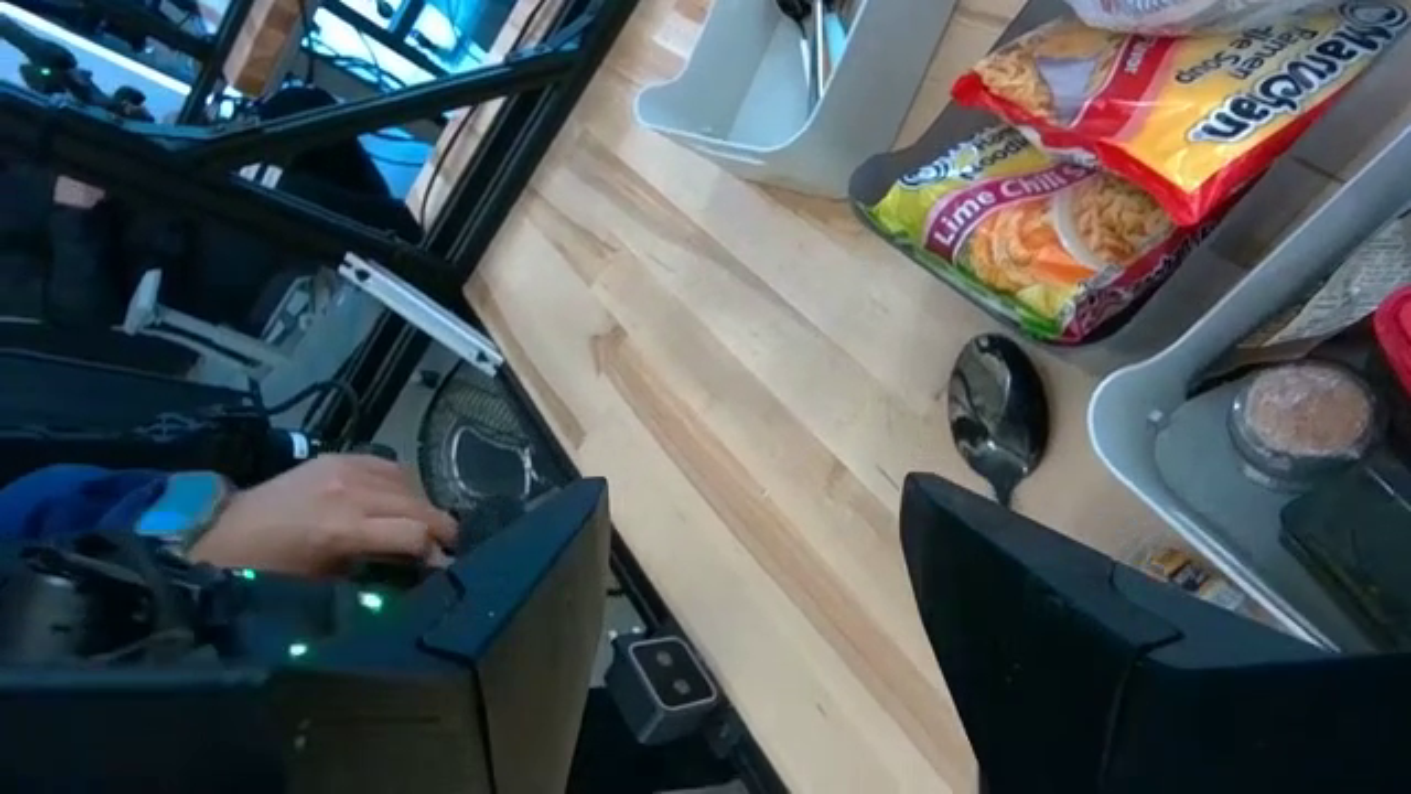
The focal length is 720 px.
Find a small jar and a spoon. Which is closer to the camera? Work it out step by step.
Small jar: at (1306, 415), depth ≈ 22.1 cm
Spoon: at (997, 398), depth ≈ 31.5 cm
Compare the depths: 22.1 < 31.5
Closer to the camera: small jar
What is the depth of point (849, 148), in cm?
37.4
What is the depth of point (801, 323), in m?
0.422
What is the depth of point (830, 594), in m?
0.374
